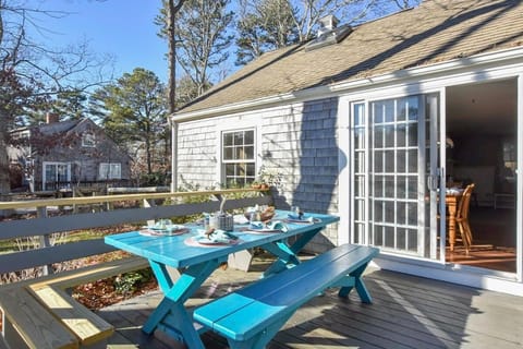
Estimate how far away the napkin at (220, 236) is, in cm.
242.2
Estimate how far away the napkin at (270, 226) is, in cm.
284.6
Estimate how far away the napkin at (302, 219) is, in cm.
335.2
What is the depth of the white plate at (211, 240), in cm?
235.4
